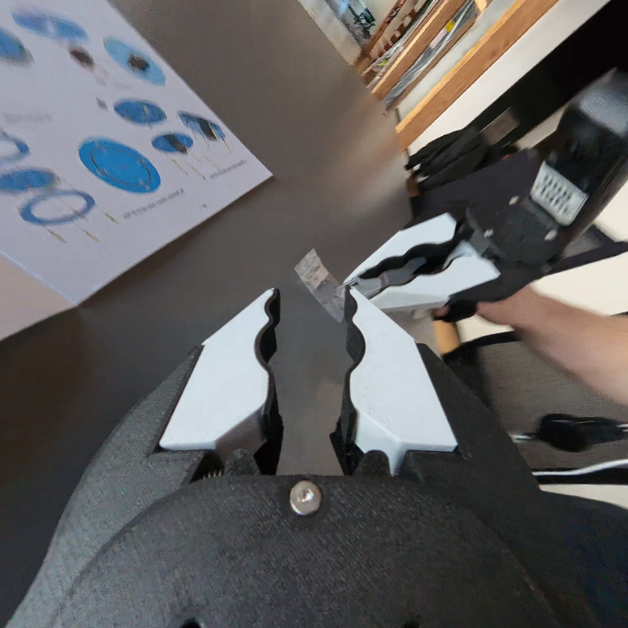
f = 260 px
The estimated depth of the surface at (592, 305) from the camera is 196.1 centimetres.
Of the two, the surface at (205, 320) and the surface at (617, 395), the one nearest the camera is the surface at (205, 320).
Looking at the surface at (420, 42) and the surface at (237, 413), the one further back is the surface at (420, 42).
